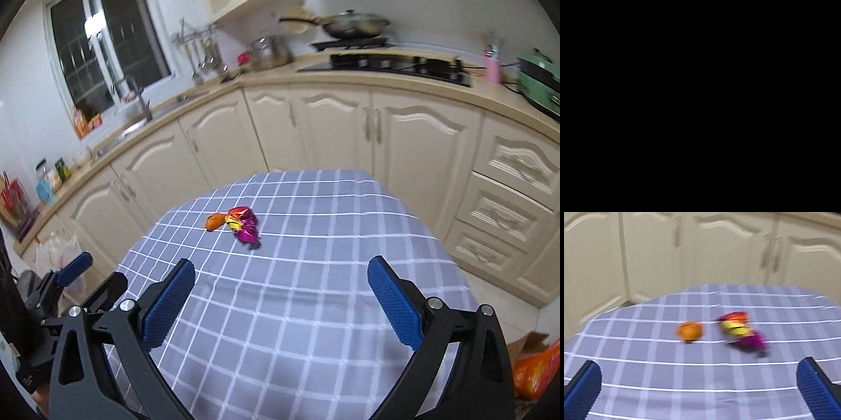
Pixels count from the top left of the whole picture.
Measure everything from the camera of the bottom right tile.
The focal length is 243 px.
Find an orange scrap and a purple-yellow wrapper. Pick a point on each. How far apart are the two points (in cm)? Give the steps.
Orange scrap: pixel (689, 332), depth ≈ 30.5 cm
Purple-yellow wrapper: pixel (741, 332), depth ≈ 28.3 cm
Offset across the image ≈ 6.3 cm
Depth offset = 30.5 - 28.3 = 2.2 cm
Straight-line distance = √(offset across the image² + depth offset²) = √(6.3² + 2.2²) = 6.7 cm
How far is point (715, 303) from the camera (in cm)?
37.9
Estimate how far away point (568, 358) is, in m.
0.264
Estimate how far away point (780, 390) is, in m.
0.238
